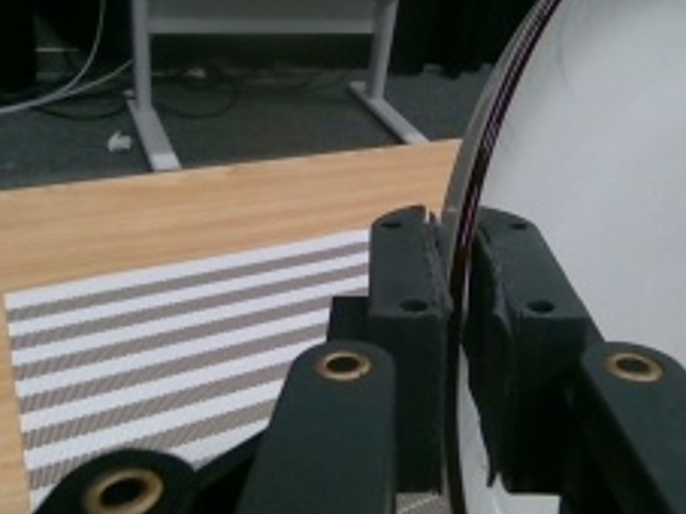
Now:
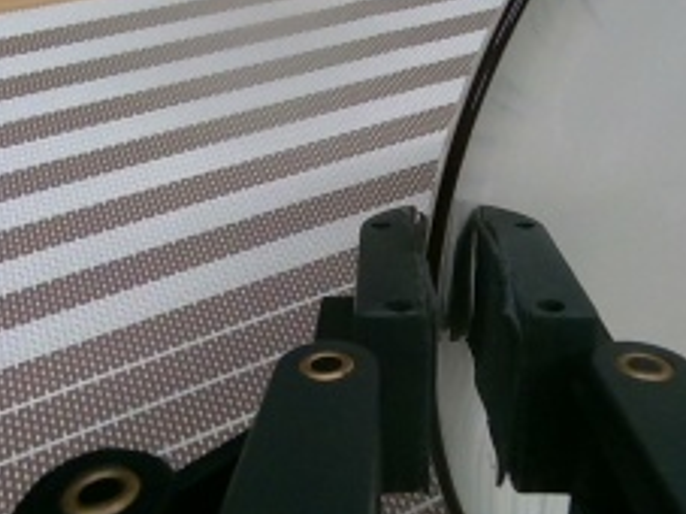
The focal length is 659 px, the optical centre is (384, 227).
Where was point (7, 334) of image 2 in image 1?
hidden
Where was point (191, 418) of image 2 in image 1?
out of view
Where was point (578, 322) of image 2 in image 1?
on the gripper
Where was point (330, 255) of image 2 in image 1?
hidden
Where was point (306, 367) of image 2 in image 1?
on the gripper
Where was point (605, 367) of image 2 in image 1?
on the gripper
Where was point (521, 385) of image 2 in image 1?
on the gripper
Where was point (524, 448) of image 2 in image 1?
on the gripper
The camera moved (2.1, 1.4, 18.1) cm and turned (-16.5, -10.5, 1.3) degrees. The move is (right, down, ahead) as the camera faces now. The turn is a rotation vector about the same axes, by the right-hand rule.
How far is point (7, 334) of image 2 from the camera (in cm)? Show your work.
In image 1: hidden, so can't triangulate
Estimated depth ~ 17.5 cm
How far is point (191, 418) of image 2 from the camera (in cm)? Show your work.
In image 1: out of view, so can't triangulate
Estimated depth ~ 17.8 cm
